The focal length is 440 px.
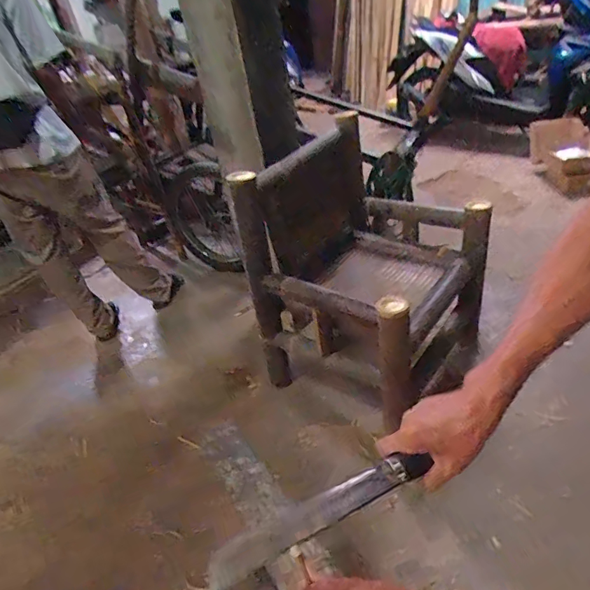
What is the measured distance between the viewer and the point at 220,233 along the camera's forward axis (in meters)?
2.109

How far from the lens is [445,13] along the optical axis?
90.59 inches

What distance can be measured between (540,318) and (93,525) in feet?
3.926

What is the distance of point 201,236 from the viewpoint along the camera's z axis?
2.162 meters

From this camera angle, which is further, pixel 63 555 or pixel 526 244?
pixel 526 244

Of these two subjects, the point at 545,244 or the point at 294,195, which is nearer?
the point at 294,195

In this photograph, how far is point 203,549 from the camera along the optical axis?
3.726 feet

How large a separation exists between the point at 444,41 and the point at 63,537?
8.204 feet

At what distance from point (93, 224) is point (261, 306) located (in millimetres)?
853

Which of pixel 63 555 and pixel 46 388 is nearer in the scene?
pixel 63 555

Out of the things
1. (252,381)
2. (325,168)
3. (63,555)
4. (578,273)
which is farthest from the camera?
(252,381)

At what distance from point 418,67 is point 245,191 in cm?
192.6

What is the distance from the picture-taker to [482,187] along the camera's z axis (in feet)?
7.084

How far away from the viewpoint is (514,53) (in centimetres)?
218.9

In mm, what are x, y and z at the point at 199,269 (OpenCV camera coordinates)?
(-471, -124, 2159)

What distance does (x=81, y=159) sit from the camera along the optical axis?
1646mm

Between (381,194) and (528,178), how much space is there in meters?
1.005

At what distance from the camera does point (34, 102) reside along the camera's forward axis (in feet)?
5.106

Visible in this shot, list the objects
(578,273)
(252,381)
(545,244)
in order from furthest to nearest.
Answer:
(545,244)
(252,381)
(578,273)

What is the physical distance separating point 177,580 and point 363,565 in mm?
461

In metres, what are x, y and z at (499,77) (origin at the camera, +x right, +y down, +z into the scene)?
(1.033, -1.100, 2.217)

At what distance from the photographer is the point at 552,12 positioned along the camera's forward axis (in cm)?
213.0

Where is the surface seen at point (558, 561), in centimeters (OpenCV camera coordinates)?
(58.8, 59.4, 97.9)
